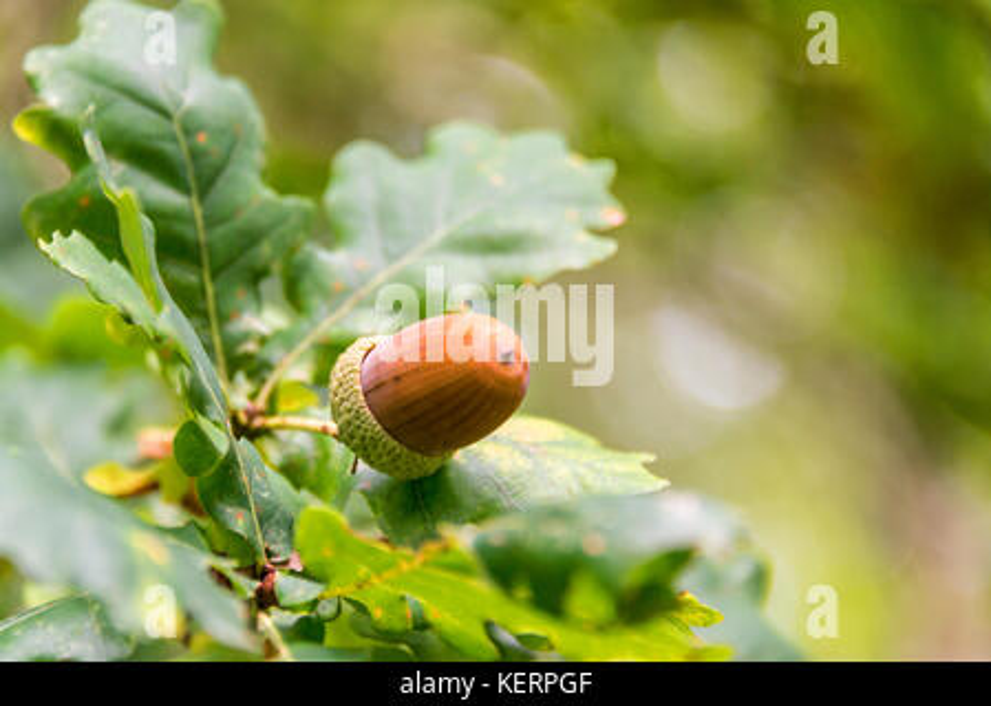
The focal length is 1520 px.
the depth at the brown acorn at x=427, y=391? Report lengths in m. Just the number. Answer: 0.194
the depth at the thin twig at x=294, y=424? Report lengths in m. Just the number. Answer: 0.215
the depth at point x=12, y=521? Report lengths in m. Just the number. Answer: 0.153
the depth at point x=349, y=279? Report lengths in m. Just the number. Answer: 0.238
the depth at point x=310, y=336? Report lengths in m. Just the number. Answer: 0.232
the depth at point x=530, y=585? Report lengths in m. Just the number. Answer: 0.161
